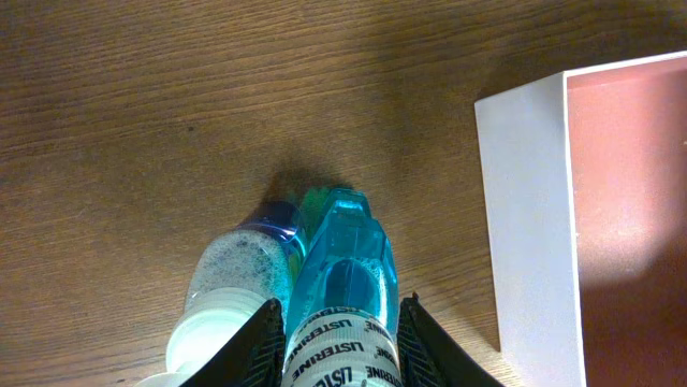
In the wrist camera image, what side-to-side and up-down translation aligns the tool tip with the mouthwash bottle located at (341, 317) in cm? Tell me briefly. 0.0 centimeters right and 0.4 centimeters up in the tool frame.
